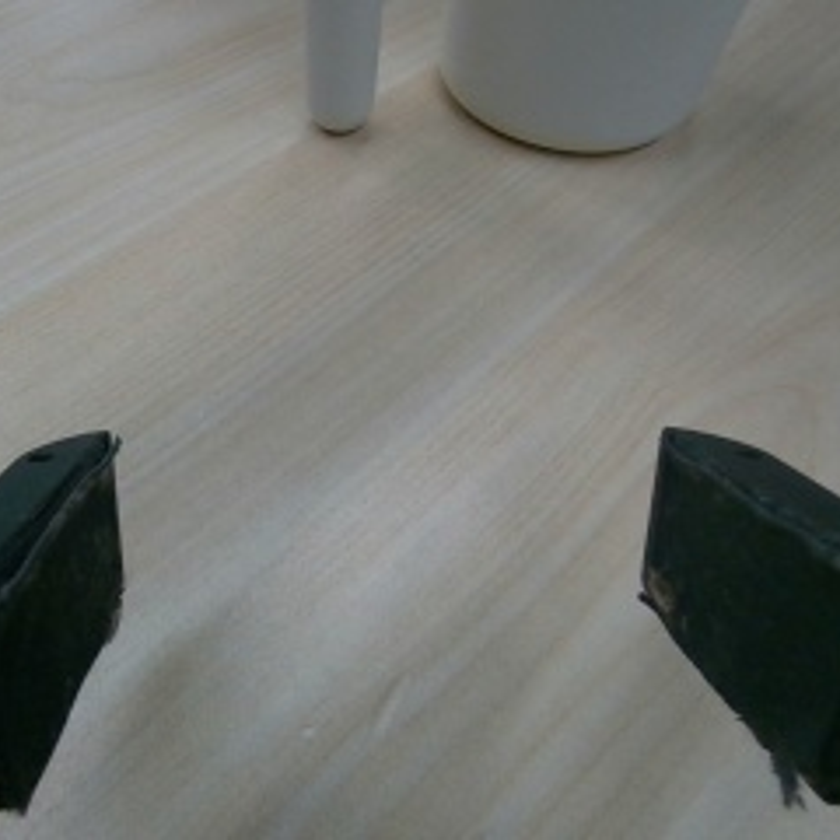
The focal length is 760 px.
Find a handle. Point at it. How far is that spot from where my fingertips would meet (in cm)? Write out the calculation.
Where the fingertips would meet: pixel (390, 470), depth ≈ 11.4 cm
Handle: pixel (348, 61), depth ≈ 17.9 cm
Forward = object depth - fingertip depth = 17.9 - 11.4 = 6.5 cm
Right of the fingertips ≈ -0.4 cm
Down from the fingertips ≈ -9.2 cm
Straight-line distance = √(forward² + right² + down²) = √(6.5² + (-0.4)² + (-9.2)²) = 11.3 cm
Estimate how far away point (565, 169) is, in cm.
19.6
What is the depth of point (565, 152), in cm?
19.9
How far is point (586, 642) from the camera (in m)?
0.126
